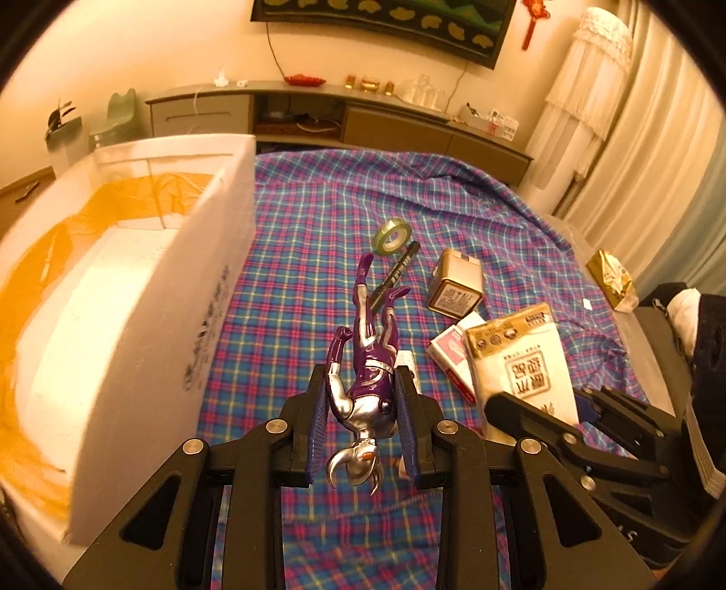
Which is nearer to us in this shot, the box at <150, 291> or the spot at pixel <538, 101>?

I'd say the box at <150, 291>.

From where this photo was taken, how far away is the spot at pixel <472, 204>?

Roughly 44.1 cm from the viewpoint.

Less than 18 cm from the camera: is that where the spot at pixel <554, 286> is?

No

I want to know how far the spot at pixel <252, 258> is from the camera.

Around 28.3 cm.

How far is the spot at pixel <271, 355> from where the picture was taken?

Close to 21.9 cm.

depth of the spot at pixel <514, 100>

It's about 133.2 cm away.

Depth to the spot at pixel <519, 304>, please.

Close to 30.8 cm.

